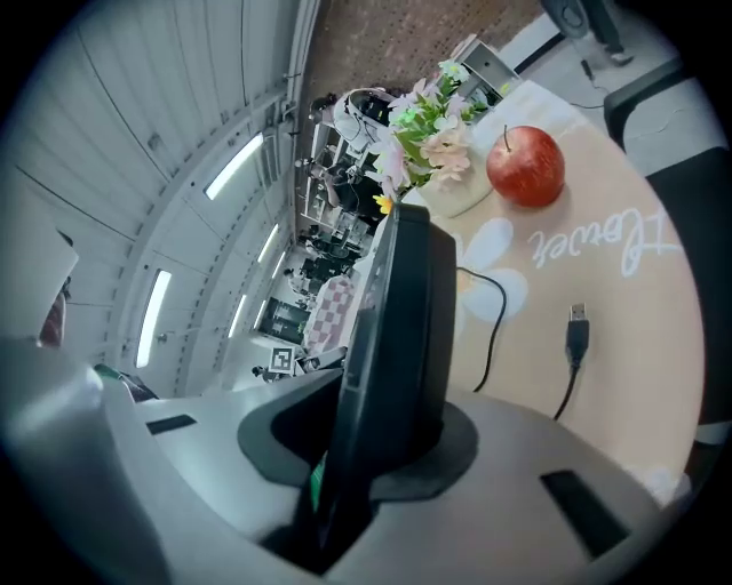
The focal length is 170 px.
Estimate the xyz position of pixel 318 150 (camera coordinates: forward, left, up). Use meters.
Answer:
(2.684, 0.822, 2.561)

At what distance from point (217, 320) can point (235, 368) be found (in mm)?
1619

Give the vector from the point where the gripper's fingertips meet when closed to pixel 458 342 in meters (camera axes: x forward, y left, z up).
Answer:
(0.074, -0.118, -0.011)

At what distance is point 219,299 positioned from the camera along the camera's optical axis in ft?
11.387

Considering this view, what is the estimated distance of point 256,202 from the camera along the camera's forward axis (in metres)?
3.289

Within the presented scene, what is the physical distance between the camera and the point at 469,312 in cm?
18.2

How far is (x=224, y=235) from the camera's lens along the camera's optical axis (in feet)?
9.261

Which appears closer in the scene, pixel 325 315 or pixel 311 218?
pixel 325 315

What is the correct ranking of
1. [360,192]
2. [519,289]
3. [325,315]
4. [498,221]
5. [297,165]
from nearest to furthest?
[519,289] → [498,221] → [325,315] → [360,192] → [297,165]

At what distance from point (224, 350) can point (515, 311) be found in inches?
240.79

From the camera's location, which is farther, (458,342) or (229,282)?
(229,282)

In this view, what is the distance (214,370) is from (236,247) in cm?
376.4

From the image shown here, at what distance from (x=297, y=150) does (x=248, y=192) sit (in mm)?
1452

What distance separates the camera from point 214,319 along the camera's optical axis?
3.473 metres

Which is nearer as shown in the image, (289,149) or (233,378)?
(289,149)

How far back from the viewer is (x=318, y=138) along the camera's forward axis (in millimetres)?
2330

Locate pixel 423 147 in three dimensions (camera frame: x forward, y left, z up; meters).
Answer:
(0.187, -0.082, 0.186)

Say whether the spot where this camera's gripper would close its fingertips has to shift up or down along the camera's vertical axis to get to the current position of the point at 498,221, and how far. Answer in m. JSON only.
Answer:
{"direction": "up", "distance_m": 0.136}

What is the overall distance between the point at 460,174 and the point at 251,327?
5717 mm

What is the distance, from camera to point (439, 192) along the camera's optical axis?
225 mm

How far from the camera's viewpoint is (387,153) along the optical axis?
0.219m

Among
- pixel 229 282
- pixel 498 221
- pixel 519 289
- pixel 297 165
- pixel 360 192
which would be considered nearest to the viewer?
pixel 519 289

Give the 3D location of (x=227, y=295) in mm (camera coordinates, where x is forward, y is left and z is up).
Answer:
(3828, 3529, -221)

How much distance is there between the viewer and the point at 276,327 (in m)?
4.640

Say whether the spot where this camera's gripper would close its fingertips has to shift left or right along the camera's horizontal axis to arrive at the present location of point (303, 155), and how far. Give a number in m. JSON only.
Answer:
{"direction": "left", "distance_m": 1.340}

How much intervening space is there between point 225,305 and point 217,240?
2118 millimetres

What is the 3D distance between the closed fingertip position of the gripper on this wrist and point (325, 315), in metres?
1.347
